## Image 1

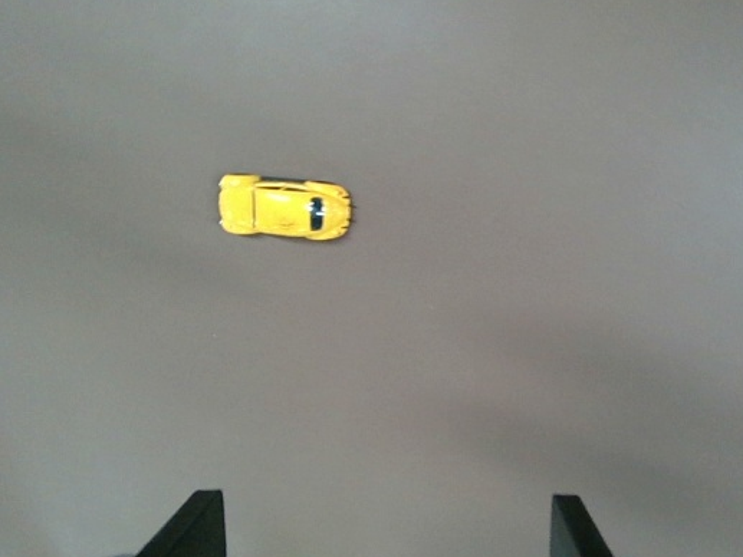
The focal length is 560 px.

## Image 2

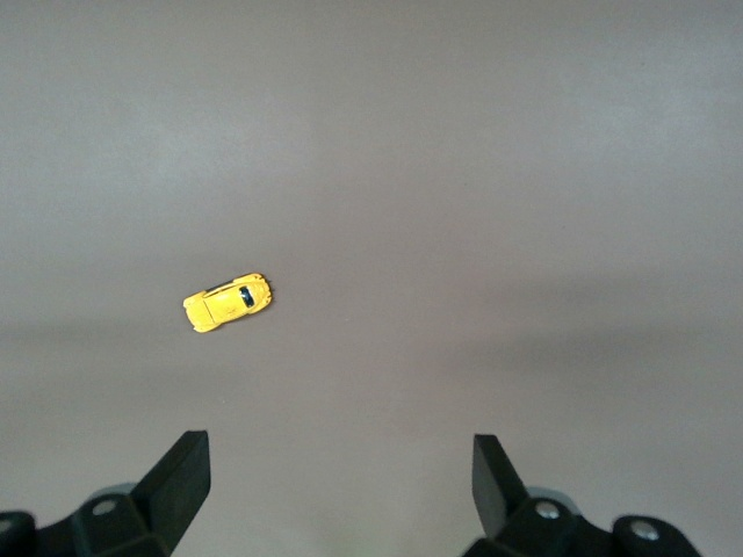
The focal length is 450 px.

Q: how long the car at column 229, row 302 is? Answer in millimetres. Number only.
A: 103
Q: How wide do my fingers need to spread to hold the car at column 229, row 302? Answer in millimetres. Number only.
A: 44
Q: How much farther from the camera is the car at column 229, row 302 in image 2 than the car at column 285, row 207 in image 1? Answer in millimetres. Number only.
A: 100
